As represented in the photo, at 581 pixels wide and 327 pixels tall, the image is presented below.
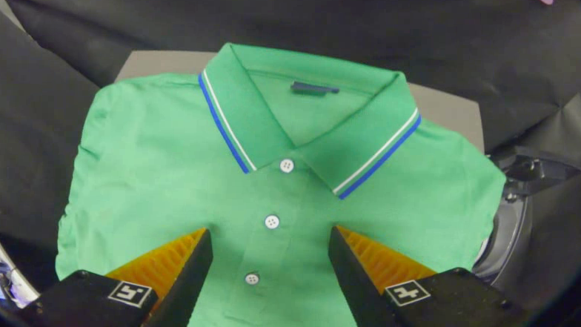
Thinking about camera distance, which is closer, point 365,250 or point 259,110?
point 365,250

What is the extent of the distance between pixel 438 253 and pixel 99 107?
0.32 meters

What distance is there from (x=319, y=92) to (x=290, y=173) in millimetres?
67

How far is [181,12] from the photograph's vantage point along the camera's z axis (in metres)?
0.47

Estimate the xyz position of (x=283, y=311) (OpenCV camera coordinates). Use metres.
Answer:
(-0.002, 0.121, 0.137)

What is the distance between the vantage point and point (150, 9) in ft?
1.43

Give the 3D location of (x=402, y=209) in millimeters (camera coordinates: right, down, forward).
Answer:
(78, 38, 152)

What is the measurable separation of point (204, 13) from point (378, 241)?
679mm

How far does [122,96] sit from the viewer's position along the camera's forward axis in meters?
0.16

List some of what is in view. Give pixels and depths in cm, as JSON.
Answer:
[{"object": "collar", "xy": [312, 115], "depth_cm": 15.9}, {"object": "lowest white button", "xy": [252, 279], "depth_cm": 14.0}, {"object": "folded green polo shirt", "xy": [164, 167], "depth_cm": 14.9}]

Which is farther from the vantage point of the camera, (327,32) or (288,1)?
(327,32)

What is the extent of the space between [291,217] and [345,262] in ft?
0.16

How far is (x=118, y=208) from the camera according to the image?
141mm

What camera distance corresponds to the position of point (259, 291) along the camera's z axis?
0.14 metres

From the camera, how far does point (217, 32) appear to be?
575 mm

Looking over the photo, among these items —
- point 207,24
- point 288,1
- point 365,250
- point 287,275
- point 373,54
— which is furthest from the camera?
point 373,54

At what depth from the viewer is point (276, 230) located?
147 millimetres

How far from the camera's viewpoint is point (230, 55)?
16.3 centimetres
